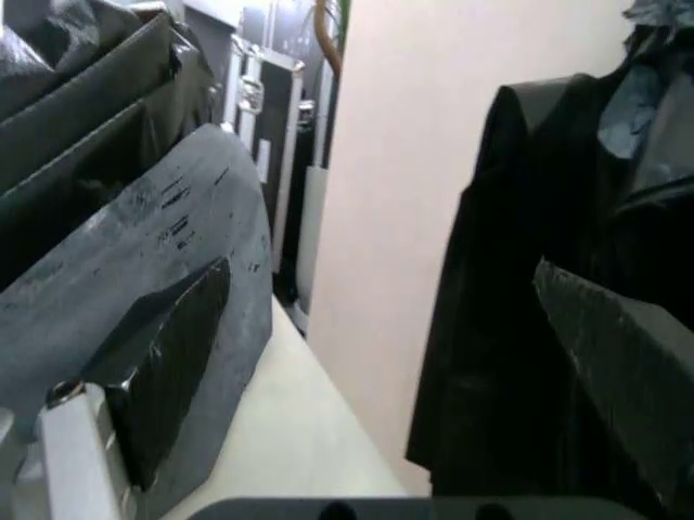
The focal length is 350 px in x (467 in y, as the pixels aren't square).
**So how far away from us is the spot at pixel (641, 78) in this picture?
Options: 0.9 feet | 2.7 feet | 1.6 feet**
0.9 feet

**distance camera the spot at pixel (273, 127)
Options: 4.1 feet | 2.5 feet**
4.1 feet

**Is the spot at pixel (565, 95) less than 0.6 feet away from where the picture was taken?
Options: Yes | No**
No

